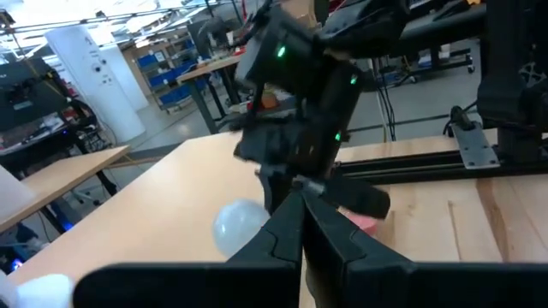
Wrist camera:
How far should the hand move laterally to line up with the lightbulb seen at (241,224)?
About 4.8 centimetres left.
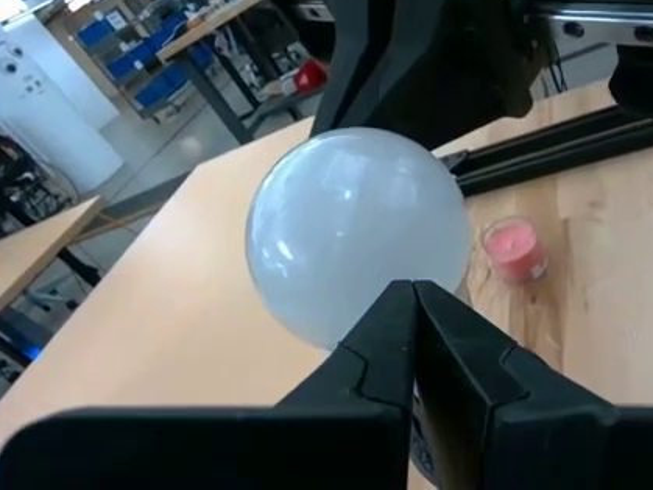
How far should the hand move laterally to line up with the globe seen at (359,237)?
About 1.2 centimetres left.
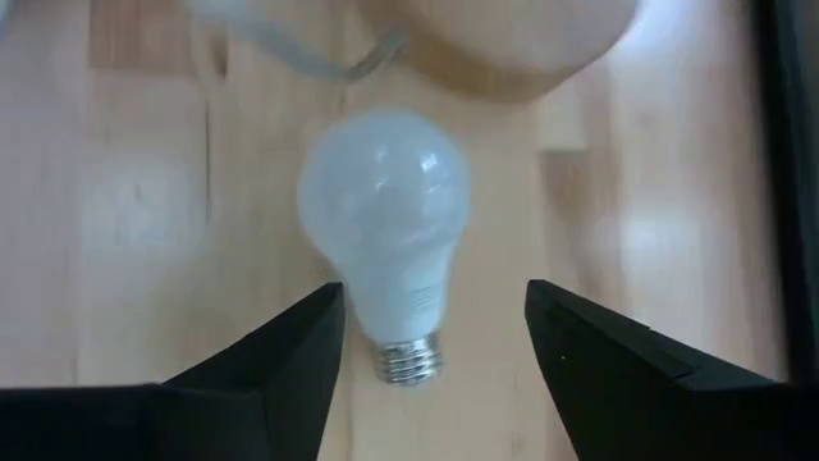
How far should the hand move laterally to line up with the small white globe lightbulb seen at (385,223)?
About 1.7 centimetres left.
